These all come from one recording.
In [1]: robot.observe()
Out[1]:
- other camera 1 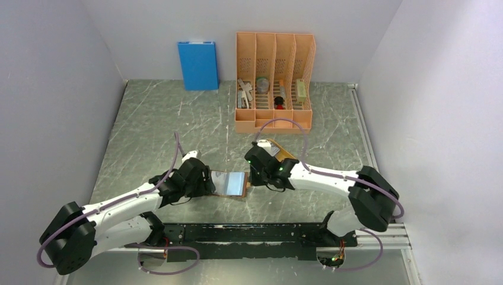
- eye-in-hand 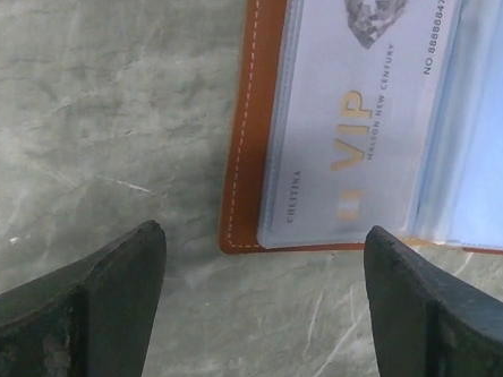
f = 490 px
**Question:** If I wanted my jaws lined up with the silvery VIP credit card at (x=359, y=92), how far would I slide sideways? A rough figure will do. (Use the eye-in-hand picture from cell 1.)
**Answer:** Around 3 cm to the right.

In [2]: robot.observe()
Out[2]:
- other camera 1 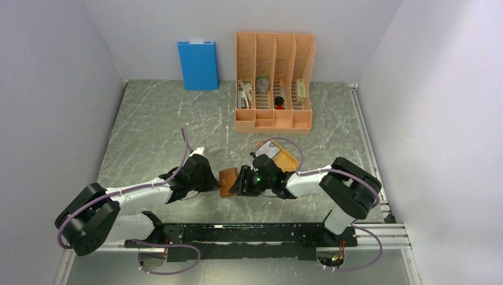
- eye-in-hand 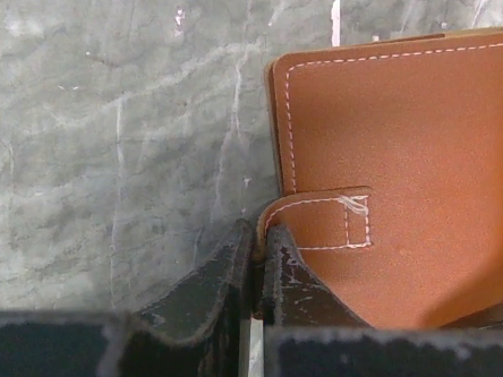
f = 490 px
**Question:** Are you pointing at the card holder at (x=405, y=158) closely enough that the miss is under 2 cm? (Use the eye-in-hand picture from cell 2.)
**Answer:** nope

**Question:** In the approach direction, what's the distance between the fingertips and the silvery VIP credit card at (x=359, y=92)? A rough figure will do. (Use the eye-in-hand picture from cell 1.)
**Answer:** The silvery VIP credit card at (x=359, y=92): 4 cm.

